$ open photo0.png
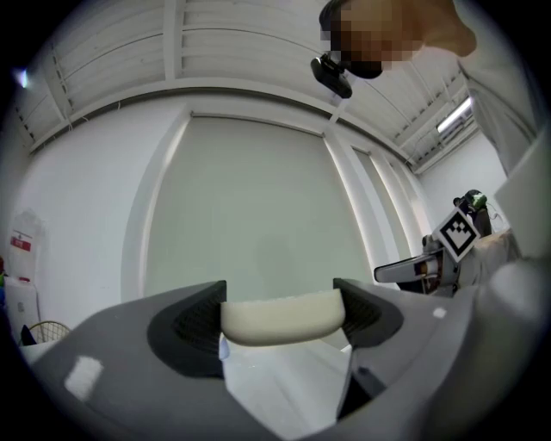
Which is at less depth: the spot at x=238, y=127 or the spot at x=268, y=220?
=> spot at x=268, y=220
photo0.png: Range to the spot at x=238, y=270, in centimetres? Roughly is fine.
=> 61
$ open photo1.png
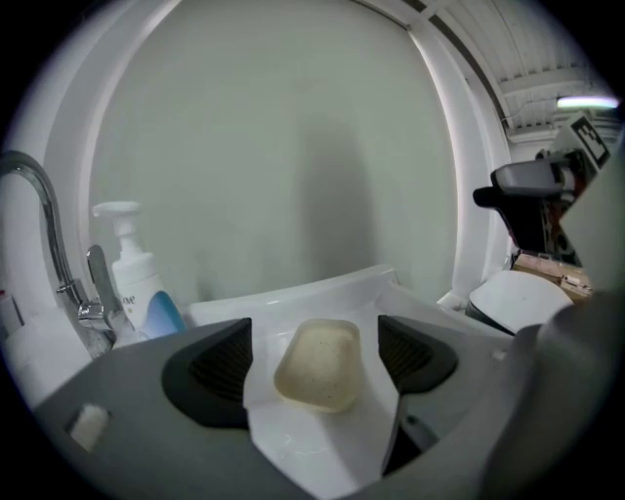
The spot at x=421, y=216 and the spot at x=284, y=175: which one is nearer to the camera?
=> spot at x=284, y=175
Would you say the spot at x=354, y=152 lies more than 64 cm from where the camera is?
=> no
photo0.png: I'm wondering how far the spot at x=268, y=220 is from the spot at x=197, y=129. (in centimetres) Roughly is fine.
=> 108
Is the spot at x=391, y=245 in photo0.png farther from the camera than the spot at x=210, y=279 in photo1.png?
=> yes
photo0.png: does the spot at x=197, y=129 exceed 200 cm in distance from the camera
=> no
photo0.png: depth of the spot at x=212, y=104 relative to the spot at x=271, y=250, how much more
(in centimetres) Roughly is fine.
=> 26
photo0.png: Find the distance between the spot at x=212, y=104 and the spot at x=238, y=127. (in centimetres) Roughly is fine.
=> 39
